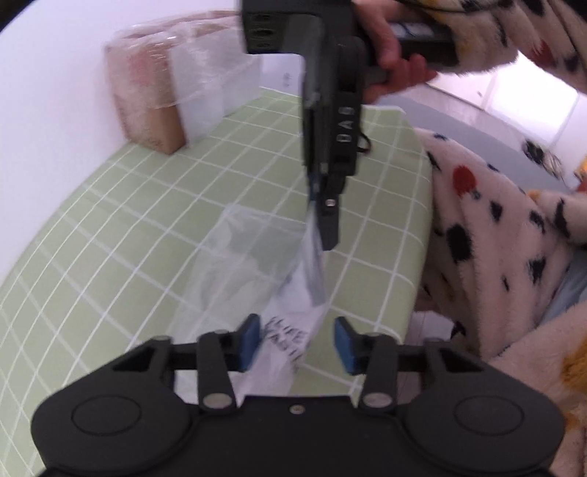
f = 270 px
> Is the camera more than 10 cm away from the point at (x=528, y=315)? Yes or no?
Yes.
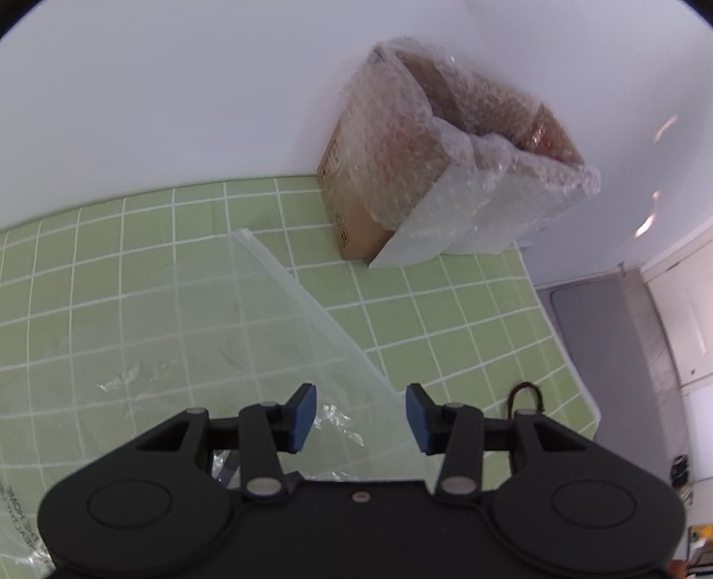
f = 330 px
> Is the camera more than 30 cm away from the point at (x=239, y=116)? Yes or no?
No.
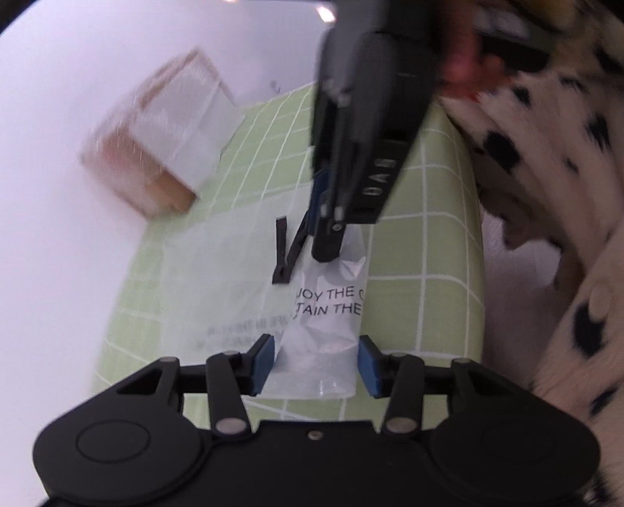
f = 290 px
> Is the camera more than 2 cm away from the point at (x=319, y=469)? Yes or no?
Yes.
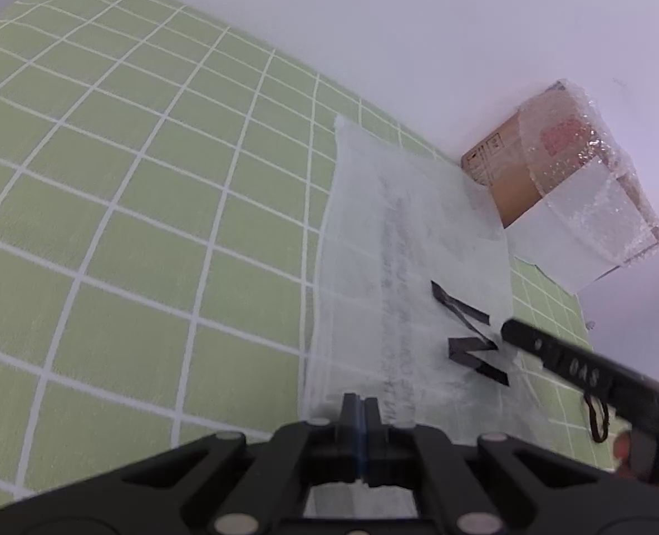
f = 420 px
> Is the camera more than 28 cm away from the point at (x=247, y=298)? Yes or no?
No.
